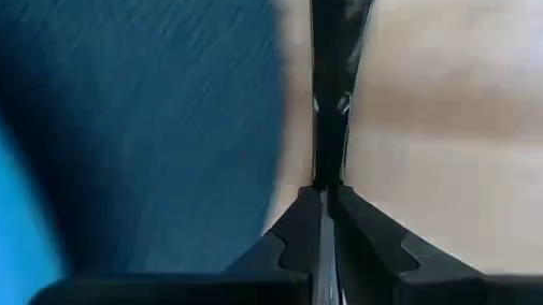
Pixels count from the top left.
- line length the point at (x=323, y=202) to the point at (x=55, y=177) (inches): 3.5
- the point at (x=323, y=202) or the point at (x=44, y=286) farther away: point at (x=44, y=286)
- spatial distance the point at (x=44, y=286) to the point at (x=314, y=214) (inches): 4.3
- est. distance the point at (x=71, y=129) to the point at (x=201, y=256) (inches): 2.3
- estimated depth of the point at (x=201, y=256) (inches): 4.8
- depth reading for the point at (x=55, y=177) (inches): 4.7
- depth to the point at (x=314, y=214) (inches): 3.3
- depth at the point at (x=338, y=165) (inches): 4.1
